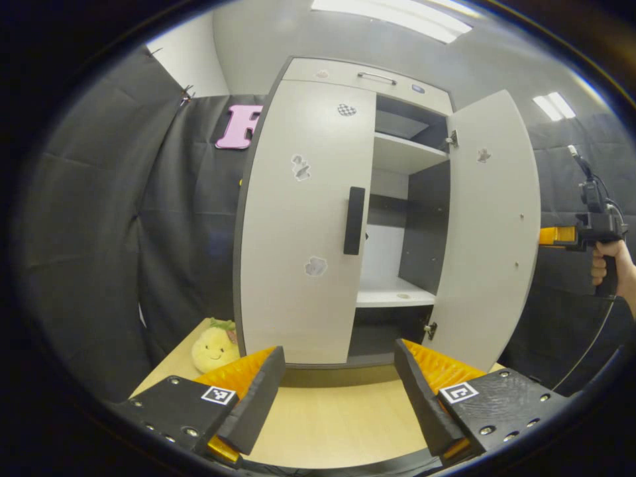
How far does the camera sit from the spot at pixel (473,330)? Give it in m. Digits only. 0.332
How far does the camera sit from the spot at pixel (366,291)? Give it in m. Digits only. 0.579
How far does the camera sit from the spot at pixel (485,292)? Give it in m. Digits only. 0.326
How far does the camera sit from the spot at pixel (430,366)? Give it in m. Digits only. 0.091
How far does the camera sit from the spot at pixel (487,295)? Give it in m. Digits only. 0.316
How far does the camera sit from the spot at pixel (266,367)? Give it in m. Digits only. 0.107
